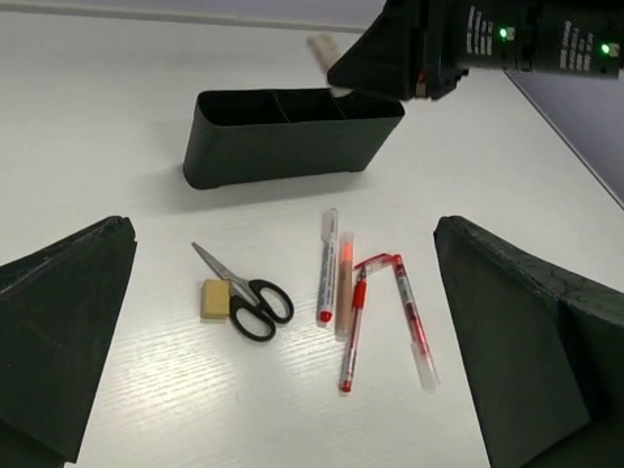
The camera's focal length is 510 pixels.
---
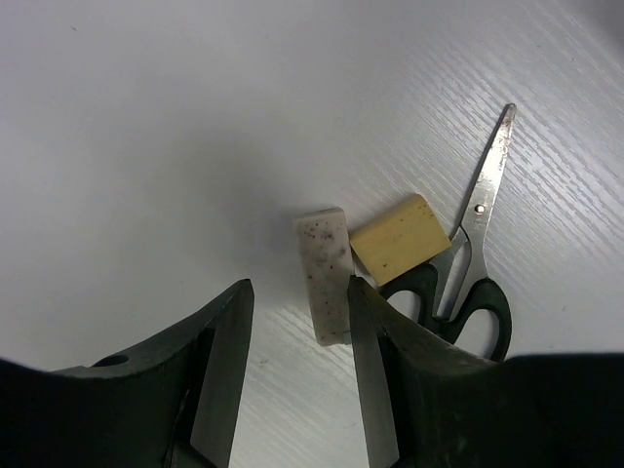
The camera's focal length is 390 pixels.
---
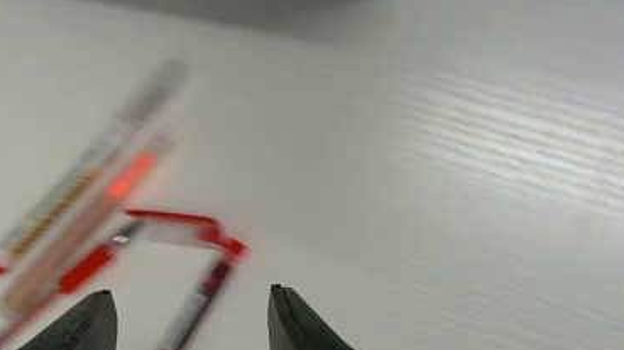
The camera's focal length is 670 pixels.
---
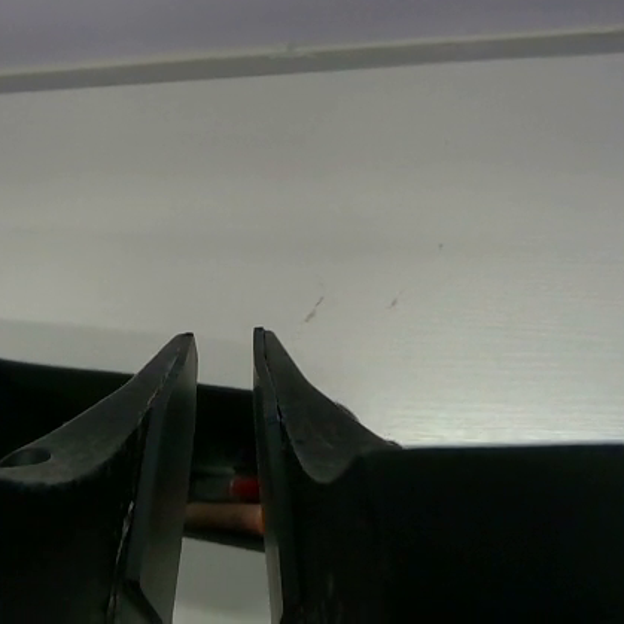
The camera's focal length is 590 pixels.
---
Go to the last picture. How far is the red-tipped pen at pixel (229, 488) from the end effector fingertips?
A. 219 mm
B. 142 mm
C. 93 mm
B.
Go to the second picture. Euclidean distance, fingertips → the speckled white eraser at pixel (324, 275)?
11 mm
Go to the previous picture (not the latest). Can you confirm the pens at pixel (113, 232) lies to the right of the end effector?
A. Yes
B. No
B.
